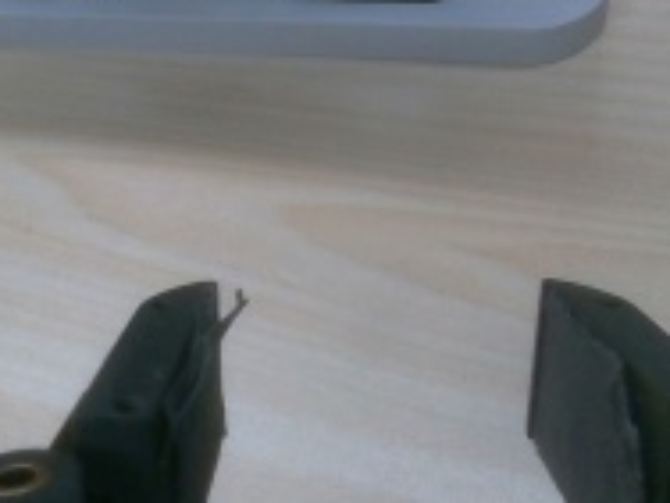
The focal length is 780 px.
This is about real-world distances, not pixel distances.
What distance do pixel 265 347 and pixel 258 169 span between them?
54 millimetres

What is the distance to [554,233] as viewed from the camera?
183 mm

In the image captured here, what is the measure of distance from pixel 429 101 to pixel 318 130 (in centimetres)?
3.1

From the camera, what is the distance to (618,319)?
0.292 feet

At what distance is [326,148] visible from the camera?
0.684 feet

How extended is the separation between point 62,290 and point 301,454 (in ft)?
0.257

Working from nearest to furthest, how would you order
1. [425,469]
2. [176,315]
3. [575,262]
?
[176,315], [425,469], [575,262]

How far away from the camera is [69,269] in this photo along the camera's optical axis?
199mm

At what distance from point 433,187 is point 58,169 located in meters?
0.106

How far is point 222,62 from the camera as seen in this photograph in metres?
0.235

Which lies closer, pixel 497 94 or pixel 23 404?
pixel 23 404

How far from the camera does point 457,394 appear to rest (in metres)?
0.164

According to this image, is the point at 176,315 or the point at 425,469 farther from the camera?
the point at 425,469

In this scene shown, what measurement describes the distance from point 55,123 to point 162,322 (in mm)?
162

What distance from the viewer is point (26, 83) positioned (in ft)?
0.798

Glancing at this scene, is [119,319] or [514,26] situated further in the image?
[514,26]

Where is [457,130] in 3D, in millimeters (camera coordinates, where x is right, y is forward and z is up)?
(32, 205, 31)

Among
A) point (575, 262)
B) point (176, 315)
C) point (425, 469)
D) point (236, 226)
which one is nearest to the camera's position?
point (176, 315)

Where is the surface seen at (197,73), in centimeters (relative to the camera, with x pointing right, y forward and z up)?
(-4.1, 23.3, 5.3)

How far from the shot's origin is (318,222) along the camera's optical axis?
0.195 meters

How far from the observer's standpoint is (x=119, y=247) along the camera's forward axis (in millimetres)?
200

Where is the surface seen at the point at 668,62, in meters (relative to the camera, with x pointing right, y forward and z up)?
(0.087, 0.207, 0.049)
